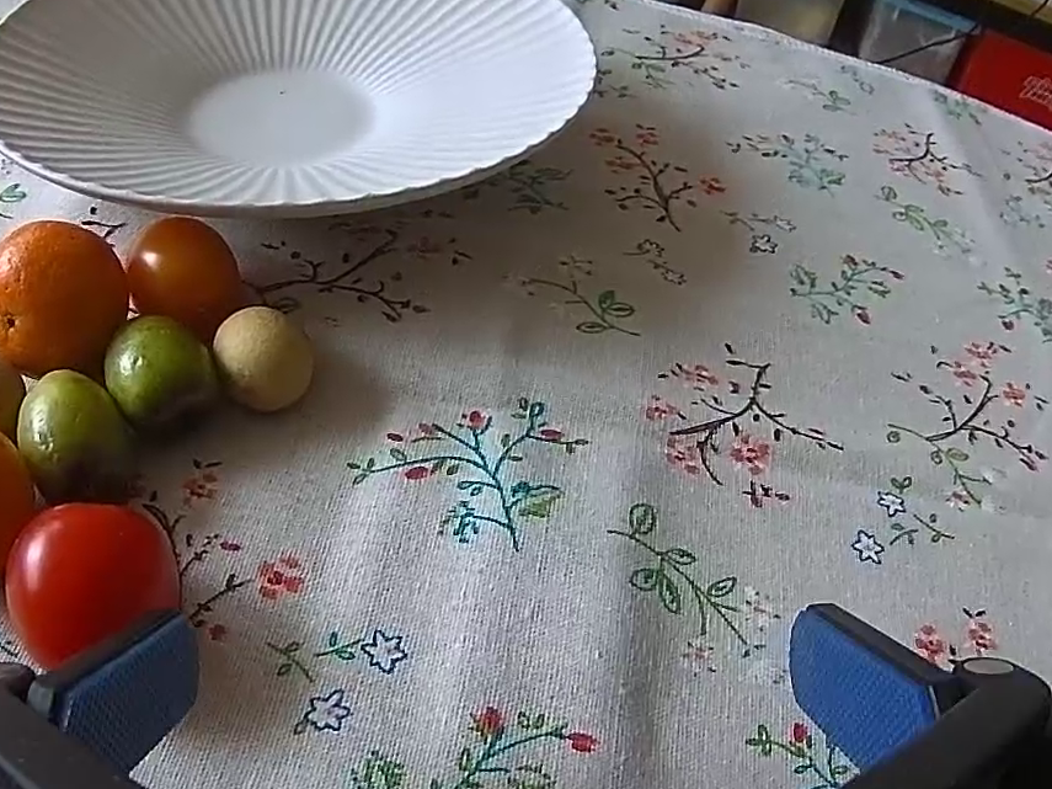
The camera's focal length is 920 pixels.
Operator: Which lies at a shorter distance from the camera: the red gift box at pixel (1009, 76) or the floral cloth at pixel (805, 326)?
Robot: Looking at the red gift box at pixel (1009, 76) and the floral cloth at pixel (805, 326), what sits nearer the lens is the floral cloth.
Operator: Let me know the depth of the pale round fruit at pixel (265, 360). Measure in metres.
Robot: Relative to the camera, the pale round fruit at pixel (265, 360) sits at a depth of 0.214 m.
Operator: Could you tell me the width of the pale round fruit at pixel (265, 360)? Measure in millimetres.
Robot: The real width of the pale round fruit at pixel (265, 360) is roughly 23 mm.
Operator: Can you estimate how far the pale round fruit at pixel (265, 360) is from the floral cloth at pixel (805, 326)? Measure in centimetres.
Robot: As the crow flies, the floral cloth at pixel (805, 326) to the pale round fruit at pixel (265, 360) is 16.5 cm.
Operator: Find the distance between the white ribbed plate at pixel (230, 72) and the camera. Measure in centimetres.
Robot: The z-distance from the camera to the white ribbed plate at pixel (230, 72) is 31.8 cm.
